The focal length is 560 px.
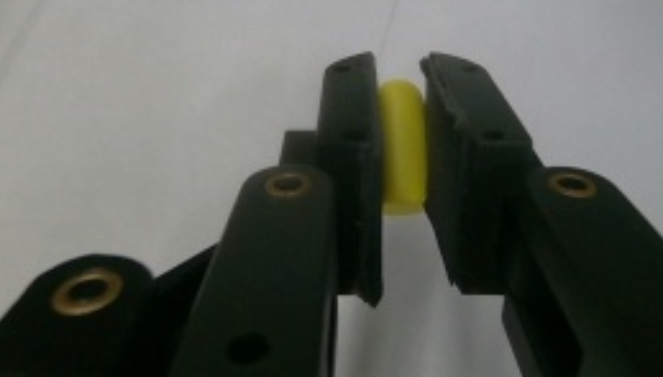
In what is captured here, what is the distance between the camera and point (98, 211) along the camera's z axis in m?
0.136

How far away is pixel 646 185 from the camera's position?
140 mm

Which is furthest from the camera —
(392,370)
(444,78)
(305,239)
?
(392,370)

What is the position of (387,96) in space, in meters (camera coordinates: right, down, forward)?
(0.011, -0.018, 0.106)

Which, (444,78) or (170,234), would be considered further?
(170,234)

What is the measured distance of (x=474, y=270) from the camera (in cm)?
9.0

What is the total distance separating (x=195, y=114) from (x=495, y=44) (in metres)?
0.083

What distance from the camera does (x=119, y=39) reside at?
0.149 meters

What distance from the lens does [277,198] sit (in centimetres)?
7.7

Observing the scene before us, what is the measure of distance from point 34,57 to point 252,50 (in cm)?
5.7

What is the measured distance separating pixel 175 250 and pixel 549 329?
88 millimetres

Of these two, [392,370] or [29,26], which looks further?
[29,26]

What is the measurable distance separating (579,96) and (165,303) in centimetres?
12.4

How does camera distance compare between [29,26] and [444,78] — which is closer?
[444,78]

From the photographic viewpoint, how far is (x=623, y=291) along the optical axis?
0.195ft

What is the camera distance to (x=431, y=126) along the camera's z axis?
3.99 inches

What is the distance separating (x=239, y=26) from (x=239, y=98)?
0.86 inches

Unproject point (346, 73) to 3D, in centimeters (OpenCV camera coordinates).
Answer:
(0.3, -2.3, 10.7)

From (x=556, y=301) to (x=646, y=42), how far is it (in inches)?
4.51

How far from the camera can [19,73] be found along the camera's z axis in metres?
0.146

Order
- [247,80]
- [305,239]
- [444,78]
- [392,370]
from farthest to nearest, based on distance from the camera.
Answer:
[247,80] → [392,370] → [444,78] → [305,239]

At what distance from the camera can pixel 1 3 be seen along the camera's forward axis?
15.2 centimetres

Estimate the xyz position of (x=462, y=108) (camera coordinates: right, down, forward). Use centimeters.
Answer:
(2.2, -1.3, 9.2)
